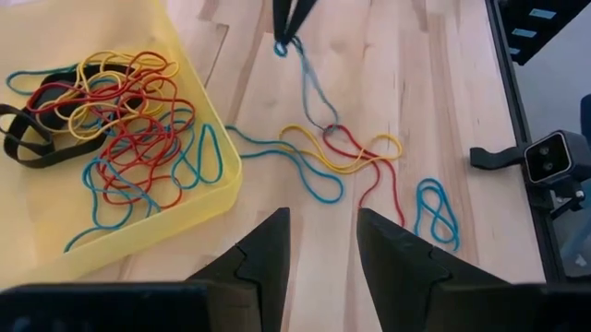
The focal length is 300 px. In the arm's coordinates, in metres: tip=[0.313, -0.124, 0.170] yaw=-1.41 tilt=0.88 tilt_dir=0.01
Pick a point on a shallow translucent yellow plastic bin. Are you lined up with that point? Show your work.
Shallow translucent yellow plastic bin: pixel (56, 30)
Spot straight below the gripper: (276, 288)
Error right in the picture: about -0.270 m
Error up in the picture: about 0.278 m
Picture right, in the arm's axes = (cos(yaw), sin(yaw)) = (cos(-1.41), sin(-1.41)) = (0.160, -0.987)
Picture up, in the arm's axes = (-sin(yaw), cos(yaw)) = (0.987, 0.160)
Move = error right * picture right + error up * picture up = -0.270 * (0.160, -0.987) + 0.278 * (0.987, 0.160) = (0.231, 0.311) m
Goal = tip + move = (0.313, -0.124) + (0.231, 0.311) = (0.544, 0.187) m
Length of the move = sqrt(0.231^2 + 0.311^2) = 0.387 m
Lined up (within 0.02 m)? 0.387 >= 0.02, so no
